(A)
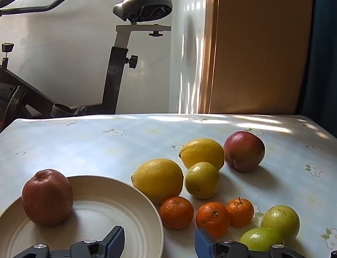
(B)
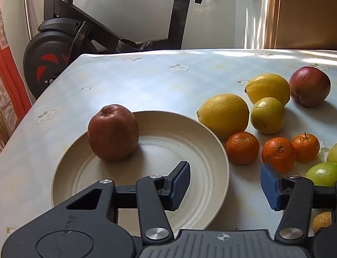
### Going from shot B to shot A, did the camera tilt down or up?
Up

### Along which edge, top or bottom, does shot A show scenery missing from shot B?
Top

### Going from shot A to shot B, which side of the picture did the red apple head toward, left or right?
Right

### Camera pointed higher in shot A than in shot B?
Yes

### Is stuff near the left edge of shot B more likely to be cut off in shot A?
Yes

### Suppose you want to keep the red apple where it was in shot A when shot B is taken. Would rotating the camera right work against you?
No

